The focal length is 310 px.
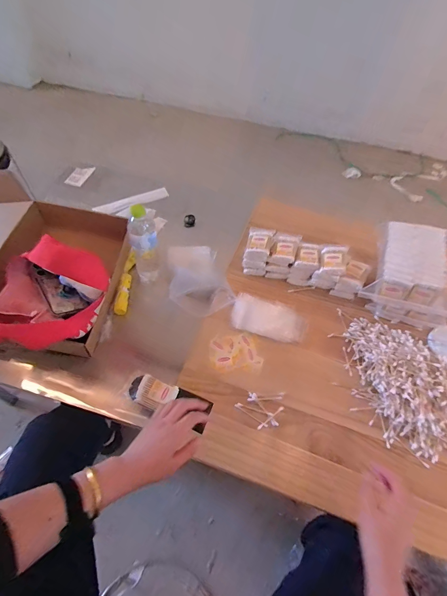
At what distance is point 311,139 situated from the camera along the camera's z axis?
5.665 feet

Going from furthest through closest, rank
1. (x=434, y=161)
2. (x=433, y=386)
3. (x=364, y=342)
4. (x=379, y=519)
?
(x=434, y=161)
(x=364, y=342)
(x=433, y=386)
(x=379, y=519)

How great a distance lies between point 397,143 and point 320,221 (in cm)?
61.6

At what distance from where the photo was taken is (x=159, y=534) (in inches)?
37.03

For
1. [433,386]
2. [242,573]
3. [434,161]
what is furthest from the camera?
[434,161]

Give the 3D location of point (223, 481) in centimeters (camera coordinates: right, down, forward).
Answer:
(-0.1, 60.2, 103.0)

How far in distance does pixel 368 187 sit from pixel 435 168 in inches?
26.34

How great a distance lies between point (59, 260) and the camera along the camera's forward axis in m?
0.625

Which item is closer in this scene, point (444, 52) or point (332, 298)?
point (332, 298)

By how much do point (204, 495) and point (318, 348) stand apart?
651 mm

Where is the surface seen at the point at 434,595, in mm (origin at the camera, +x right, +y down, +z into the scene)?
(559, 785, 831)

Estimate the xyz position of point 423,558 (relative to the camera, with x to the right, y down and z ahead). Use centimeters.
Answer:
(53.6, 69.6, 83.9)

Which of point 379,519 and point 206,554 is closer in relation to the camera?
point 379,519

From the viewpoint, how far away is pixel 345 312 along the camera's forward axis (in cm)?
78.5

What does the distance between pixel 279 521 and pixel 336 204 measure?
1.438m

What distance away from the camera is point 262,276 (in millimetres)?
842

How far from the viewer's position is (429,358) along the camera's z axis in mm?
631

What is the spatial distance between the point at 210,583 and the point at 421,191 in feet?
7.523

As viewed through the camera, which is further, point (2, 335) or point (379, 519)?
point (2, 335)

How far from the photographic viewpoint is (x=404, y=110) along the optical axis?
57.04 inches

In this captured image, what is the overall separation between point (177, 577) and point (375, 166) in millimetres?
2405

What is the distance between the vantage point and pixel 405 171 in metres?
2.122

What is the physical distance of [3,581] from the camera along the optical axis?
343 millimetres
